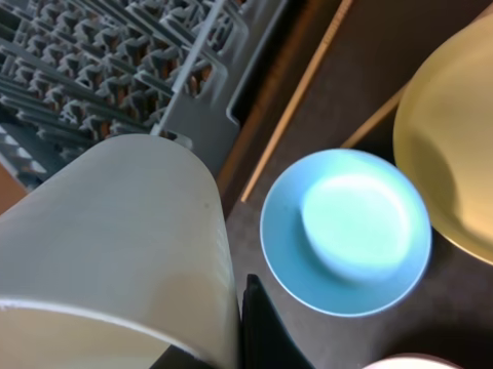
Splitting the image down the middle and listing items per half, on which half's list, left or right, does the blue bowl at [346, 231] appear?
Answer:
Right
Where would the blue bowl at [346, 231] land, bottom or top, once the image is given a quarter-turn counterclockwise?
Answer:
Top
